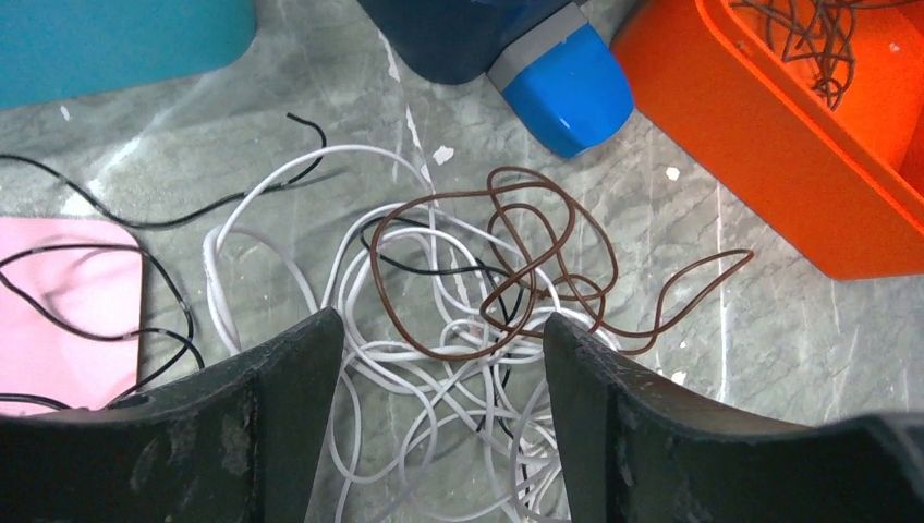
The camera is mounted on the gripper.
Of the two sideways gaps around the orange tray seen at (819, 166), is the gap to the left border the larger one?
=> yes
If the wrist turned the camera toward the orange tray seen at (819, 166), would it be turning left or right?
=> right
